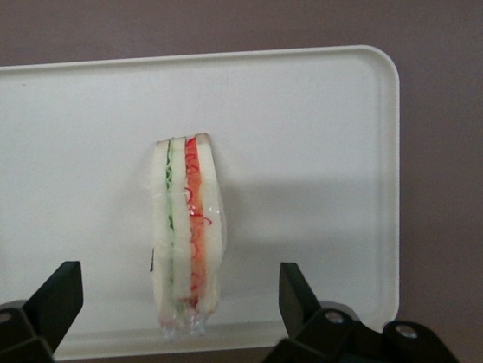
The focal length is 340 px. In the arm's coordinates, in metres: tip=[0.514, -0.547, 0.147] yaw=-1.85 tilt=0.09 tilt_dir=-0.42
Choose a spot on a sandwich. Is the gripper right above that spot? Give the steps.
Sandwich: at (188, 237)
Going straight down, the gripper lands at: (189, 225)
Offset right in the picture ≈ -0.001 m
Offset up in the picture ≈ -0.008 m
Picture right, in the arm's axes = (cos(yaw), sin(yaw)) = (cos(-1.85), sin(-1.85)) = (-0.276, -0.961)
Picture up, in the arm's axes = (-sin(yaw), cos(yaw)) = (0.961, -0.276)
Move = offset right × picture right + offset up × picture up = -0.001 × (-0.276, -0.961) + (-0.008) × (0.961, -0.276) = (-0.007, 0.003) m
New position = tip + move = (0.514, -0.547) + (-0.007, 0.003) = (0.507, -0.544) m
Length of the move = √((-0.007)² + 0.003²) = 0.008 m
Lined up (within 0.02 m)? 0.008 < 0.02, so yes
